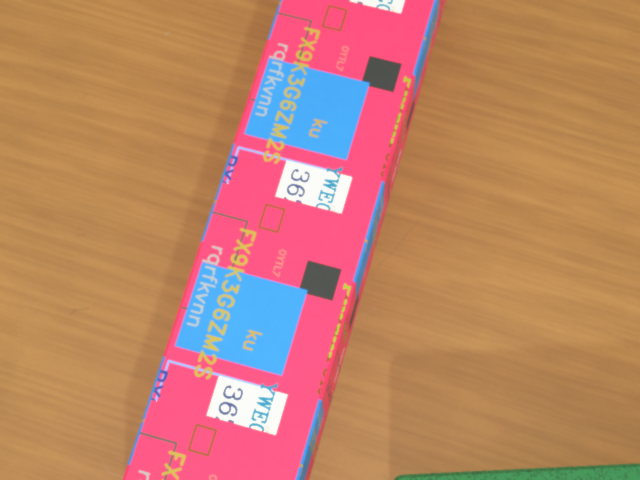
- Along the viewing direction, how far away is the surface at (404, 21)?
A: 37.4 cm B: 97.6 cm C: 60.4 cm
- A
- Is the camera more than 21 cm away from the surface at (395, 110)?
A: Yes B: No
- A
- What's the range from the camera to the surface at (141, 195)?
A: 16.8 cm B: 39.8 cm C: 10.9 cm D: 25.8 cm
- B
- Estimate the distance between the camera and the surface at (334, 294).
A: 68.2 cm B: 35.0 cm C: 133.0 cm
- B
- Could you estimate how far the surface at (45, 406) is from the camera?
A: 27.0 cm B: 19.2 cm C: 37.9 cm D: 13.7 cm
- C
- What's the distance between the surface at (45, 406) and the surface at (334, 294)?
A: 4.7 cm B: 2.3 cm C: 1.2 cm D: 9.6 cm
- D
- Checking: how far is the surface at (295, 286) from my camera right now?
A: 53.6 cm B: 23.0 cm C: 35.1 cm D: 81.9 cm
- C
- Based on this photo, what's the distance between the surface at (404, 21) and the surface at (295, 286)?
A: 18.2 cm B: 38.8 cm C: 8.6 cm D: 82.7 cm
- C
